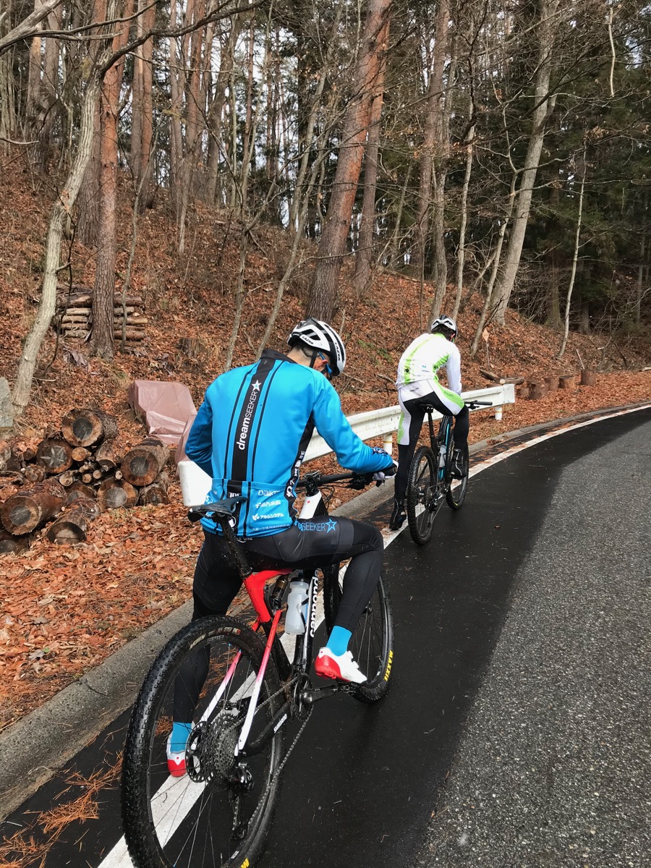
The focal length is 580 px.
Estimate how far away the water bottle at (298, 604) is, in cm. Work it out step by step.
Endpoints: (299, 581), (294, 635)
Real span ≈ 26.1 cm
Span in the image = √((299 − 294)² + (635 − 581)²) = 54 px
Depth = focal length × real span / span in the image = 580 × 26.1 / 54 = 280.3 cm
